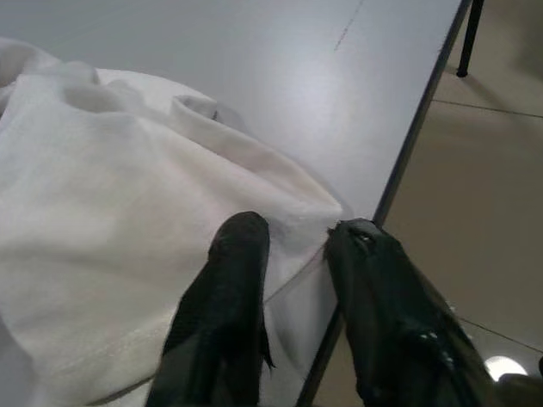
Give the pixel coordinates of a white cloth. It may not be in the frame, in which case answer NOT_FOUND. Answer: (126, 213)
